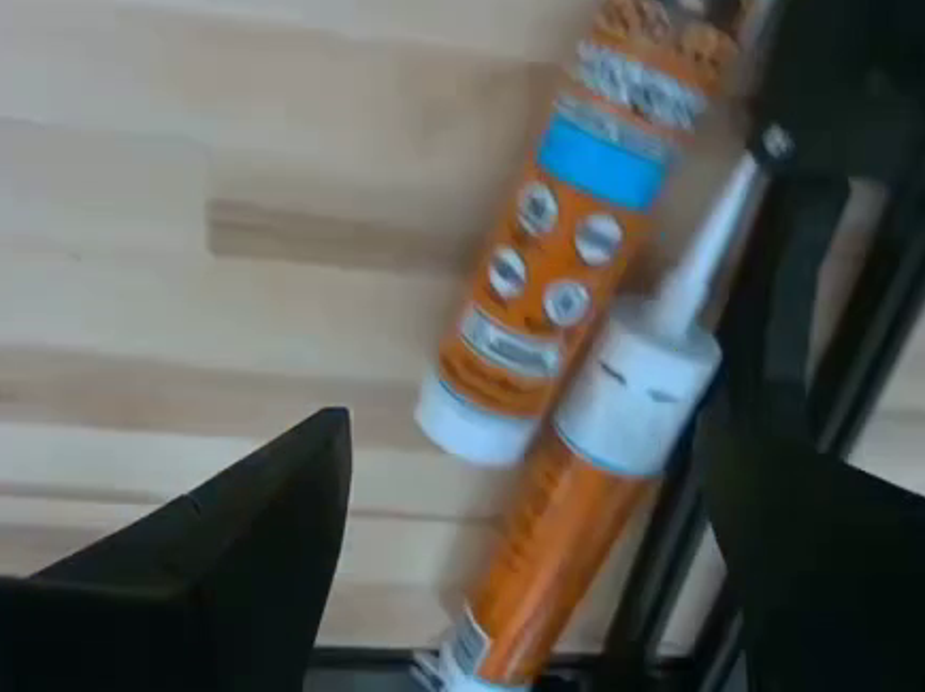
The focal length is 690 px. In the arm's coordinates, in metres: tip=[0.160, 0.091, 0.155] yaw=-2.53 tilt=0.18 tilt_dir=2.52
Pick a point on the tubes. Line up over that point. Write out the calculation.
Tubes: pixel (553, 290)
Spot straight below the gripper: (459, 125)
Gap right in the picture ≈ 0.030 m
Gap up in the picture ≈ -0.044 m
Picture right, in the arm's axes = (cos(yaw), sin(yaw)) = (cos(-2.53), sin(-2.53)) = (-0.819, -0.574)
Picture up, in the arm's axes = (-sin(yaw), cos(yaw)) = (0.574, -0.819)
Move = gap right × picture right + gap up × picture up = 0.030 × (-0.819, -0.574) + (-0.044) × (0.574, -0.819) = (-0.050, 0.019) m
Target = tip + move = (0.160, 0.091) + (-0.050, 0.019) = (0.110, 0.110) m
Length of the move = √((-0.050)² + 0.019²) = 0.053 m
Lined up before moving (within 0.02 m)? 0.053 ≥ 0.02, so no
